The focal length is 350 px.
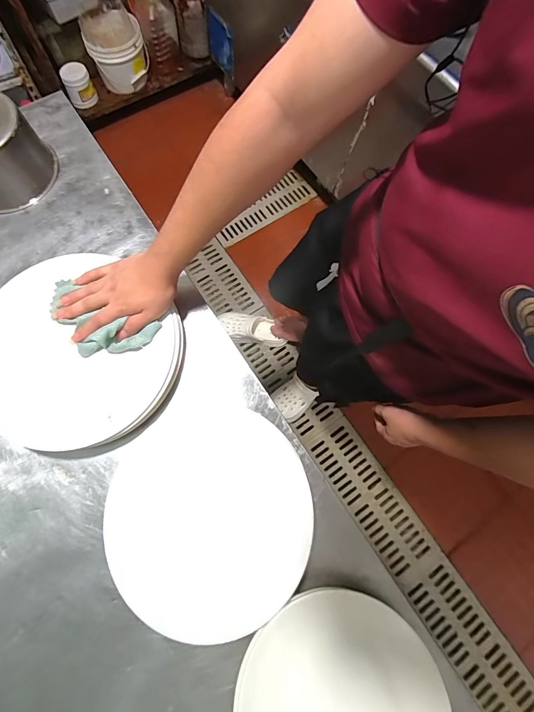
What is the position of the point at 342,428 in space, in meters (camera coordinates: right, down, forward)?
(0.267, 0.247, 1.382)

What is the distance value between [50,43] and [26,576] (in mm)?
1948

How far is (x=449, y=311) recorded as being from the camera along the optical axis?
292mm

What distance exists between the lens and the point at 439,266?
0.924ft

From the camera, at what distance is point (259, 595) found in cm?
44.9

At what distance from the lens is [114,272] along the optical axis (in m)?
0.469

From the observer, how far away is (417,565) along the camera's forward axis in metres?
1.325

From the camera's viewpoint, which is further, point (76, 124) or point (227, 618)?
point (76, 124)

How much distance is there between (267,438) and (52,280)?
393 mm

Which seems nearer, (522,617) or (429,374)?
(429,374)

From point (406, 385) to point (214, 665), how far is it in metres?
0.419

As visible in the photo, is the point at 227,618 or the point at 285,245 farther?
the point at 285,245

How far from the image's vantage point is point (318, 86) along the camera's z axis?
0.258m

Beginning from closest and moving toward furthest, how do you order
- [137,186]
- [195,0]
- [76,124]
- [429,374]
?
[429,374] → [76,124] → [195,0] → [137,186]

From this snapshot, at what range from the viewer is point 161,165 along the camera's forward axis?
5.905ft

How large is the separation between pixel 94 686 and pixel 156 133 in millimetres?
2026

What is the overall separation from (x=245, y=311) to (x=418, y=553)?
1.018 meters

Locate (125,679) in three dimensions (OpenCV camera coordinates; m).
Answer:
(-0.167, 0.363, 0.447)

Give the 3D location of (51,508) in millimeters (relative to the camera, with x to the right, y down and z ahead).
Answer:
(-287, 195, 467)

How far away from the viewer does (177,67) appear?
1488 millimetres

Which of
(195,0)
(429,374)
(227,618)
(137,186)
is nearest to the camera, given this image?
(227,618)

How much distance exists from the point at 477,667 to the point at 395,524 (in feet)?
1.459

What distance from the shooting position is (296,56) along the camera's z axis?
0.247 meters
